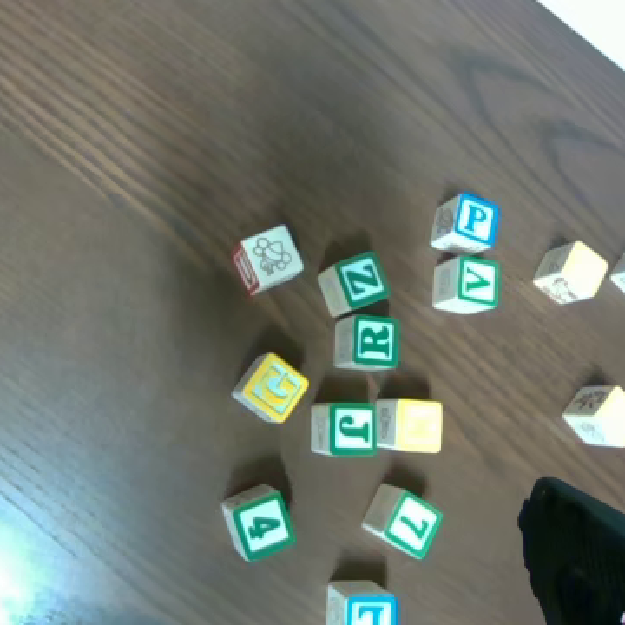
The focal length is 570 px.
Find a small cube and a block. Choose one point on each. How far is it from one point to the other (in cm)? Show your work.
Small cube: pixel (572, 271), depth: about 38.3 cm
Block: pixel (269, 389), depth: about 32.2 cm
Difference across the image: about 22.1 cm
Depth difference = 38.3 - 32.2 = 6.1 cm
Distance = sqrt(difference across the image^2 + depth difference^2) = sqrt(22.1^2 + 6.1^2) = 22.9 cm
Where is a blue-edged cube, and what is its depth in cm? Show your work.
Position in the image: (467, 217)
Opposite edges: (435, 218), (497, 229)
Span in the image = sqrt((497 - 435)^2 + (229 - 218)^2) = 63 px
Physical span: about 4.0 cm
Depth = focal length * physical span / span in the image = 570 * 4.0 / 63 = 36.2 cm
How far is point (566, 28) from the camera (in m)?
0.456
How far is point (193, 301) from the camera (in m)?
0.351
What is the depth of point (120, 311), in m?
0.340
